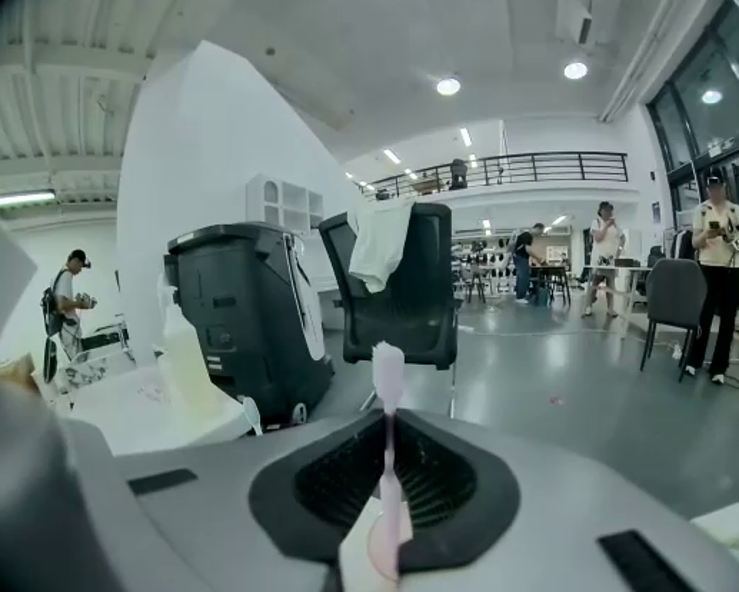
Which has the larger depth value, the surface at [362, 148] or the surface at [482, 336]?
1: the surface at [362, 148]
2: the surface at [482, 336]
1
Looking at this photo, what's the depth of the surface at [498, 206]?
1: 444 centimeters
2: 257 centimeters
1
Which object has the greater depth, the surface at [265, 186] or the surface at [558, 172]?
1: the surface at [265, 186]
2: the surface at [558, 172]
2
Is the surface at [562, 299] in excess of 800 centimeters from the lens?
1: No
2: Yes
1
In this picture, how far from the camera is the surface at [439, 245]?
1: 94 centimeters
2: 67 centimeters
2
